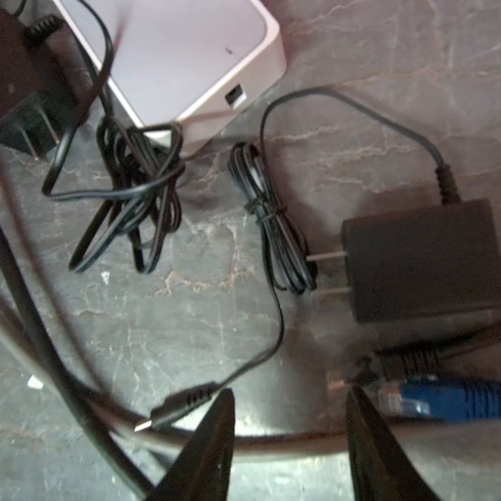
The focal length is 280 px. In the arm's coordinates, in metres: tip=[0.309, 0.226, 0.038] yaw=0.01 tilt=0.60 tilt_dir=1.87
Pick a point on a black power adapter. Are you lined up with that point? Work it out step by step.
Black power adapter: pixel (424, 260)
Going straight down, the gripper lands at: (296, 374)
Gap right in the picture ≈ 0.047 m
Gap up in the picture ≈ 0.045 m
Picture right, in the arm's axes = (cos(yaw), sin(yaw)) = (cos(0.01), sin(0.01)) = (1.000, 0.010)
Picture up, in the arm's axes = (-sin(yaw), cos(yaw)) = (-0.010, 1.000)
Move = gap right * picture right + gap up * picture up = 0.047 * (1.000, 0.010) + 0.045 * (-0.010, 1.000) = (0.047, 0.045) m
Goal = tip + move = (0.309, 0.226) + (0.047, 0.045) = (0.356, 0.271) m
Distance to move = sqrt(0.047^2 + 0.045^2) = 0.065 m
Lined up (within 0.02 m)? 0.065 >= 0.02, so no
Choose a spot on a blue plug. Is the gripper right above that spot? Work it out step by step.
Blue plug: pixel (442, 401)
Going straight down, the gripper lands at: (296, 374)
Gap right in the picture ≈ 0.055 m
Gap up in the picture ≈ -0.004 m
Picture right, in the arm's axes = (cos(yaw), sin(yaw)) = (cos(0.01), sin(0.01)) = (1.000, 0.010)
Picture up, in the arm's axes = (-sin(yaw), cos(yaw)) = (-0.010, 1.000)
Move = gap right * picture right + gap up * picture up = 0.055 * (1.000, 0.010) + (-0.004) * (-0.010, 1.000) = (0.055, -0.003) m
Goal = tip + move = (0.309, 0.226) + (0.055, -0.003) = (0.364, 0.223) m
Distance to move = sqrt(0.055^2 + (-0.003)^2) = 0.055 m
Lined up (within 0.02 m)? 0.055 >= 0.02, so no
